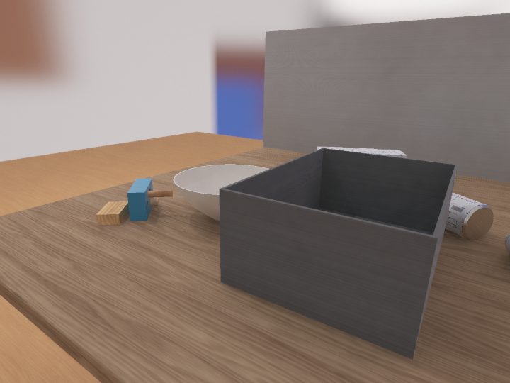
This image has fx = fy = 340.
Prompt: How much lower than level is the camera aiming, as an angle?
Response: about 18 deg

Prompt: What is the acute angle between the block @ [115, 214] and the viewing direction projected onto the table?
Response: about 5 deg

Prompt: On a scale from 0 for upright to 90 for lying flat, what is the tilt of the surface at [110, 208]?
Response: about 90 deg

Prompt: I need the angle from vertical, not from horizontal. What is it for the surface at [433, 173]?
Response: about 0 deg

